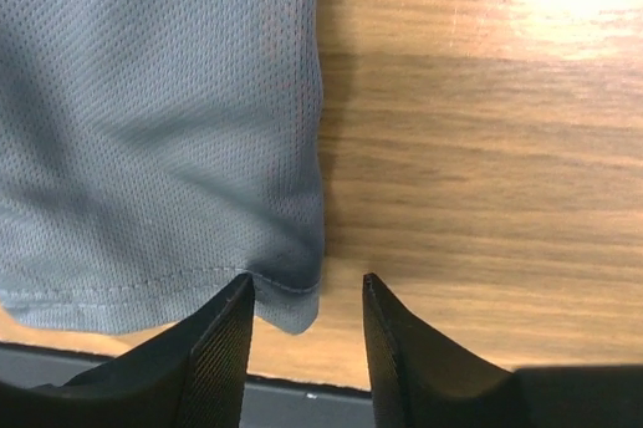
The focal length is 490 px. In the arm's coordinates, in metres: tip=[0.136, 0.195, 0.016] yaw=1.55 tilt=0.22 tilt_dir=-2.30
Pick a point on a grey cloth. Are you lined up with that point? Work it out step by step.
Grey cloth: pixel (124, 85)
Spot straight below the gripper: (305, 286)
Error right in the image ≈ -0.037 m
Error up in the image ≈ 0.065 m
Image right, in the arm's axes = (cos(yaw), sin(yaw)) = (cos(1.55), sin(1.55)) = (0.021, 1.000)
Image up, in the arm's axes = (-sin(yaw), cos(yaw)) = (-1.000, 0.021)
Move = error right × image right + error up × image up = -0.037 × (0.021, 1.000) + 0.065 × (-1.000, 0.021) = (-0.066, -0.036) m
New position = tip + move = (0.136, 0.195) + (-0.066, -0.036) = (0.070, 0.159) m
Distance to move = √((-0.066)² + (-0.036)²) = 0.075 m
Lined up (within 0.02 m)? 0.075 ≥ 0.02, so no
